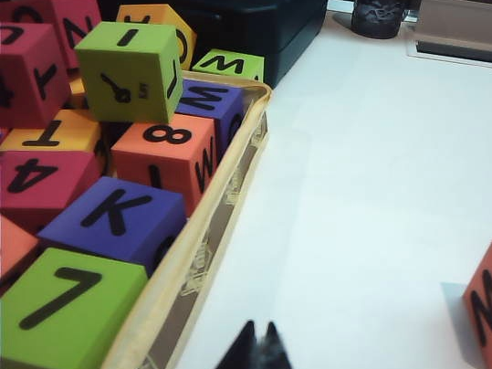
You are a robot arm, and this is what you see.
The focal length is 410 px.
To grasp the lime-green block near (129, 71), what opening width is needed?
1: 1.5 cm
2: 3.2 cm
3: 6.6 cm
3
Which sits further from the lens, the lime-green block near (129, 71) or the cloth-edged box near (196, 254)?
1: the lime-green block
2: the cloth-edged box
1
